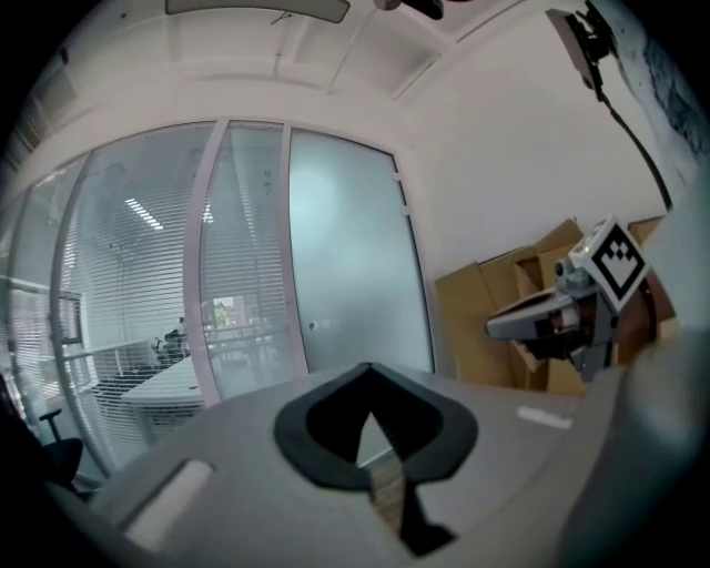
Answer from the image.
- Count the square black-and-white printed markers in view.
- There is one black-and-white marker.
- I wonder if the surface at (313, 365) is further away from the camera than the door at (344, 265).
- No.
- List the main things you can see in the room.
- frosted door, glass partition, blinds, cardboard boxes, desk, gripper
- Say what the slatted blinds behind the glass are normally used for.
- blocking light and giving privacy
